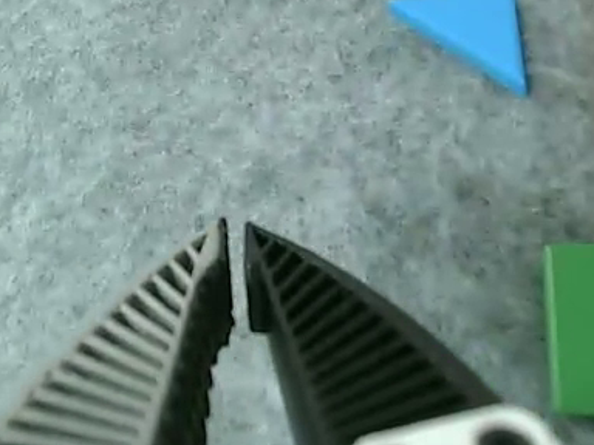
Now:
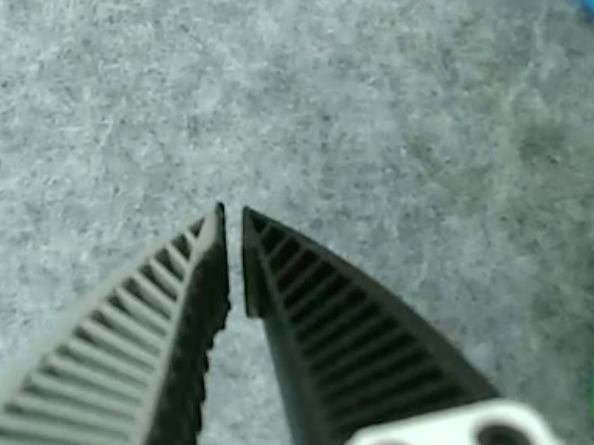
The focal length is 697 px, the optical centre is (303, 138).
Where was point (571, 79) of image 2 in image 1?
[490, 135]
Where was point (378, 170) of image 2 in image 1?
[345, 232]
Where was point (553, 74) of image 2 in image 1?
[470, 132]
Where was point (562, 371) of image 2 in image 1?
[523, 379]
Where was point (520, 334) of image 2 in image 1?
[481, 351]
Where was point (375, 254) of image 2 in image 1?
hidden
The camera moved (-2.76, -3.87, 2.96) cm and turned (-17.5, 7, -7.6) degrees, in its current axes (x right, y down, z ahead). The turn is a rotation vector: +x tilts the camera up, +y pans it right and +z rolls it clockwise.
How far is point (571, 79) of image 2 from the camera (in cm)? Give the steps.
Match in image 1: (490, 135)
Lens distortion: small
With the camera's turn undone = (490, 135) rotated by (17.5, -7, 7.6) degrees = (420, -61)
Disparity in x = 420 - 571 = -151 px
Pixels from centre = 420 - 303 = 117 px
Depth = (focal length · move right - pixels from centre · move ahead) / disparity = (697 · (-2.76) - 117 · 2.96) / (-151) = (-1923.72 - 346.32) / (-151) = -2270.04 / (-151) = 15.0 cm
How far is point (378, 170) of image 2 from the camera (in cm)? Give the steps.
Match in image 1: (345, 232)
Lens distortion: small
With the camera's turn undone = (345, 232) rotated by (17.5, -7, 7.6) degrees = (261, 17)
Disparity in y = 17 - 170 = -153 px
Pixels from centre = 17 - 138 = -121 px
Depth = (focal length · move down - pixels from centre · move ahead) / disparity = (697 · (-3.87) - (-121) · 2.96) / (-153) = (-2697.39 - (-358.16)) / (-153) = -2339.23 / (-153) = 15.3 cm
